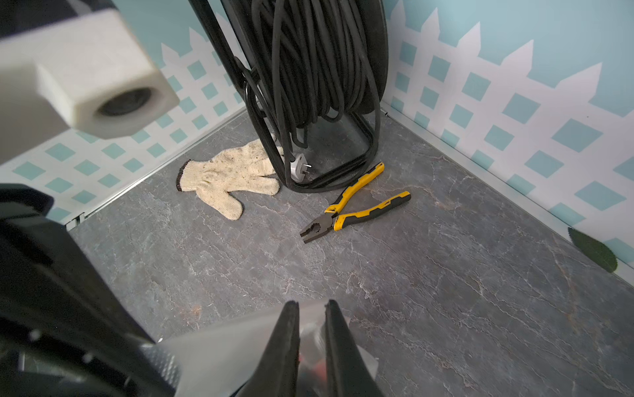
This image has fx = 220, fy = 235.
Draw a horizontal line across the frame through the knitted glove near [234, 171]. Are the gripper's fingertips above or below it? below
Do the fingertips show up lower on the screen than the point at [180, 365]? no
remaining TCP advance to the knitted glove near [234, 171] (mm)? approximately 335 millimeters
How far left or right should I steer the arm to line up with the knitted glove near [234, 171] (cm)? left 15.2 centimeters
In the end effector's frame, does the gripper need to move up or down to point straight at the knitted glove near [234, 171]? down
